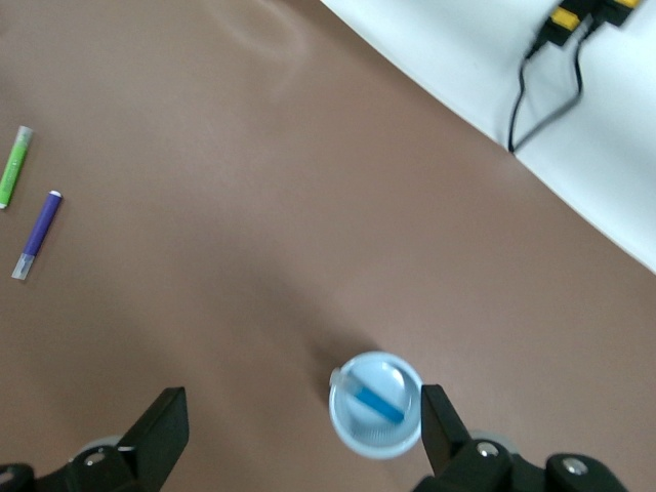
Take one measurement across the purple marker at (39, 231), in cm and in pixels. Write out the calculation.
Actual span ≈ 13.1 cm
Endpoints: (18, 278), (57, 191)
Span in pixels = √((57 - 18)² + (278 - 191)²) = 95 px
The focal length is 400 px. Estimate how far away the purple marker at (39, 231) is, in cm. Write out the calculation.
Depth = focal length × actual span / span in pixels = 400 × 13.1 / 95 = 55.2 cm
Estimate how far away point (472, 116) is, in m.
0.539
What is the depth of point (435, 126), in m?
0.529
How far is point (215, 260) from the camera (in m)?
0.519
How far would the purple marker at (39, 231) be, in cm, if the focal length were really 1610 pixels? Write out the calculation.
Depth = focal length × actual span / span in pixels = 1610 × 13.1 / 95 = 222.0 cm
